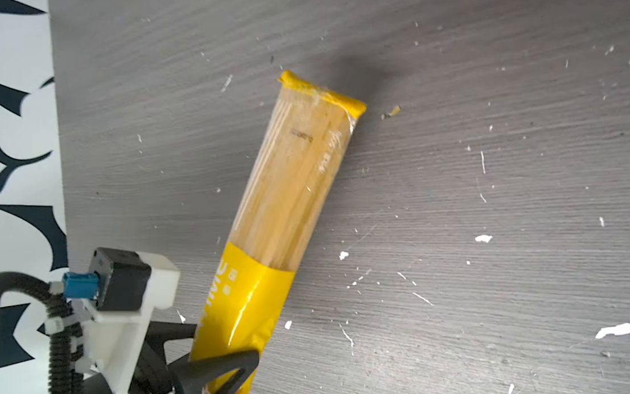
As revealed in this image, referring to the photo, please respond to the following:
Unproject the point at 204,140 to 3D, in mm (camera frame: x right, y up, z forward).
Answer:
(-131, 61, 501)

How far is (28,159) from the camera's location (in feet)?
2.519

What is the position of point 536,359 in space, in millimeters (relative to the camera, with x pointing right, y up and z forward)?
(170, -117, 259)

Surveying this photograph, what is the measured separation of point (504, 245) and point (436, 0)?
19.6 cm

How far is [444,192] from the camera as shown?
311mm

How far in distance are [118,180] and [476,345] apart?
1.824ft

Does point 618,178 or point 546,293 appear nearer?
point 618,178

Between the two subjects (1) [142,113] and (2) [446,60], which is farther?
(1) [142,113]

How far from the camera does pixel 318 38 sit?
1.301 ft

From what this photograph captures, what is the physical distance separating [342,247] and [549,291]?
18.7 cm

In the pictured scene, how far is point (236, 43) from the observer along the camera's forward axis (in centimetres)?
46.8

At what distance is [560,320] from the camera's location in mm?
251

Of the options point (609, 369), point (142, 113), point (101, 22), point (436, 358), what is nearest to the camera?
point (609, 369)

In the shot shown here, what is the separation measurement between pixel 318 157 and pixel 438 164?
10.1cm

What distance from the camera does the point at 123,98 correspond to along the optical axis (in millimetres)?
613

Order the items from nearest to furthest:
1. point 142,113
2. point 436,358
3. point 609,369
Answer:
point 609,369 < point 436,358 < point 142,113

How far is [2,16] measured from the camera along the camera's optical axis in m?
0.764

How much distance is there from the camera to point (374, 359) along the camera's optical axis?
346mm

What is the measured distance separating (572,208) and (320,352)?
0.873 ft

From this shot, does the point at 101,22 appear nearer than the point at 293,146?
No

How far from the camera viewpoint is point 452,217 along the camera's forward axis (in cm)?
30.6

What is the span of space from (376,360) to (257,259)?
0.146m

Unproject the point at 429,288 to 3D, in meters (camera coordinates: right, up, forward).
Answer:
(0.100, -0.076, 0.315)
